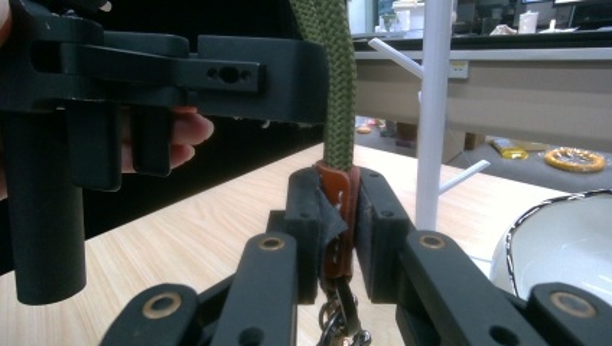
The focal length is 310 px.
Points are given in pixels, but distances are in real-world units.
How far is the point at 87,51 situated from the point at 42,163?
8.9cm

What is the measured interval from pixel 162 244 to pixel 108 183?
0.301m

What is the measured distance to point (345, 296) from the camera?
87 mm

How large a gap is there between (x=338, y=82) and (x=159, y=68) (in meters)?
0.051

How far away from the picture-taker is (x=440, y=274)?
0.194 ft

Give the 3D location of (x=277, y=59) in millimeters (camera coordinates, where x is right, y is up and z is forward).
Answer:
(-8, 32, 90)

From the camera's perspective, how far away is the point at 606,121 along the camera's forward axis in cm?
119.7

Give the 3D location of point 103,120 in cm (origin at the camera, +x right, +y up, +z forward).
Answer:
(-7.2, 1.9, 11.1)

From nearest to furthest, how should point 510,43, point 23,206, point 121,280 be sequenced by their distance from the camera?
point 23,206, point 121,280, point 510,43

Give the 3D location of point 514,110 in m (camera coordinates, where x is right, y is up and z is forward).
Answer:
(0.938, 0.281, 1.396)

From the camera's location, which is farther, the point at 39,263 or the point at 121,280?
the point at 121,280

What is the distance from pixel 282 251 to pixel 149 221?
432mm

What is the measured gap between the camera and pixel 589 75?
1.173 m

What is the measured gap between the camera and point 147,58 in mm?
86

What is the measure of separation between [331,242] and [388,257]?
1.7cm

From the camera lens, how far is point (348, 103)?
0.083 m

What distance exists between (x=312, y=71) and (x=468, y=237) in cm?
33.5

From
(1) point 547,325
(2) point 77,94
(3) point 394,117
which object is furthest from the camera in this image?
(3) point 394,117

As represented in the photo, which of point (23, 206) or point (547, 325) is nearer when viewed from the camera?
point (547, 325)

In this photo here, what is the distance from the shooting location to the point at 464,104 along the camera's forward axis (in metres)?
1.536

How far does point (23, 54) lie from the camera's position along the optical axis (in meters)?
0.085

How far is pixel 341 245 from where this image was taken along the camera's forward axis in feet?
0.293
